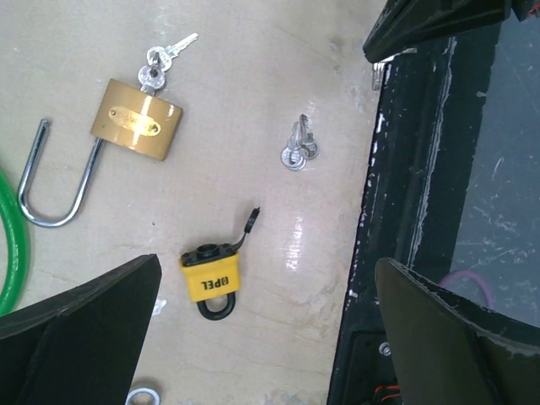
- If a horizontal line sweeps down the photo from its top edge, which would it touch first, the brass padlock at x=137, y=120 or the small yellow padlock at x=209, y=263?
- the brass padlock
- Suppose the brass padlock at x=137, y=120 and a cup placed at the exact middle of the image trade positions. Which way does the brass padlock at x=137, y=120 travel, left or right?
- right
